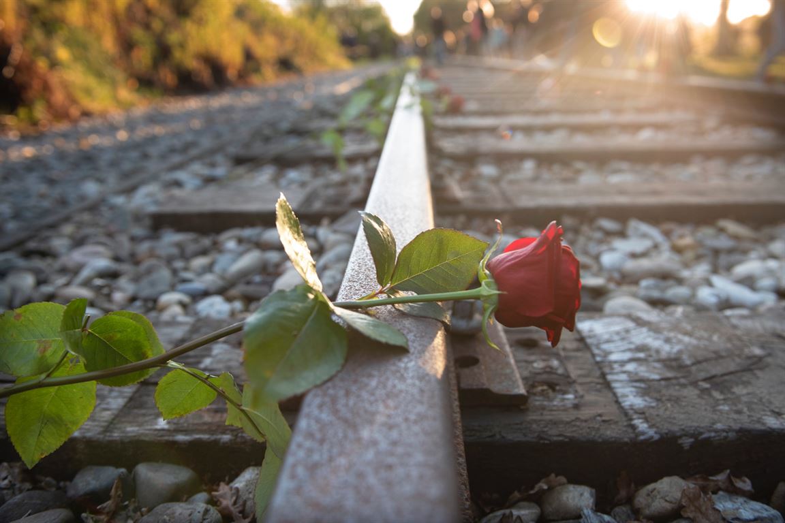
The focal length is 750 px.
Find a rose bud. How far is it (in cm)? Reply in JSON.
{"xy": [538, 283], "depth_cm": 40.7}
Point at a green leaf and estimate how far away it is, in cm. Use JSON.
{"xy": [292, 343], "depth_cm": 36.0}
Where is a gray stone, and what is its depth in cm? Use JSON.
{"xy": [164, 483], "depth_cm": 53.1}
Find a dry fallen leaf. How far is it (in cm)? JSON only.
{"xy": [723, 484], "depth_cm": 52.7}
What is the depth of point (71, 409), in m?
0.450
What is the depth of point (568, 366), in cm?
62.0
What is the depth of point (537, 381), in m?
0.597
